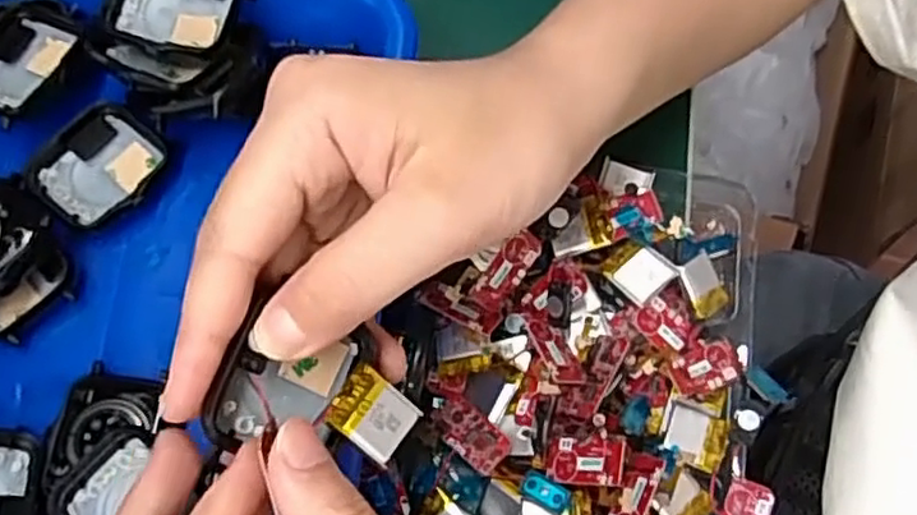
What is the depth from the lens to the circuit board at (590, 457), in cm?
24.1
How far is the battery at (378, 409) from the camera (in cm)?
20.9
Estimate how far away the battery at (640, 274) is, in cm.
28.1
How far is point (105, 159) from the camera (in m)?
0.278
